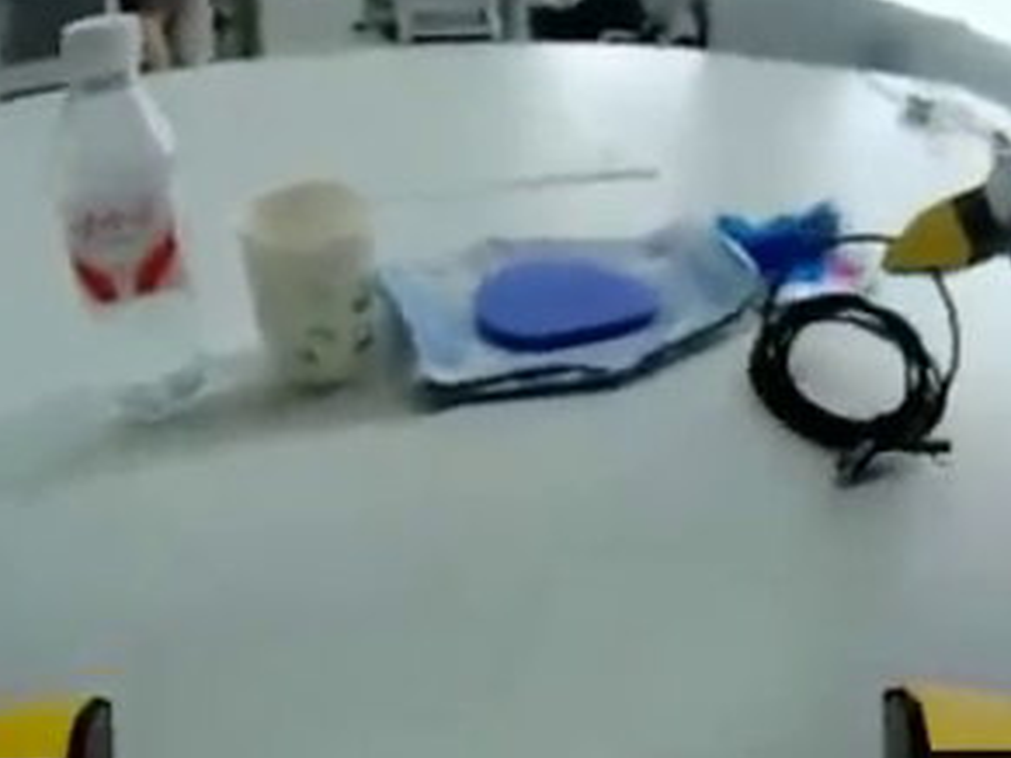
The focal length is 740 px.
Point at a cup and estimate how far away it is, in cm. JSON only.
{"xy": [328, 255], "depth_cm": 29.8}
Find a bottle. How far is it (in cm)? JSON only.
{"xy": [112, 133], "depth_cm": 24.7}
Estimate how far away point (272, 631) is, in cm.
23.5
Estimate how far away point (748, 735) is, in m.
0.209
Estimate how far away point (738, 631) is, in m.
0.243
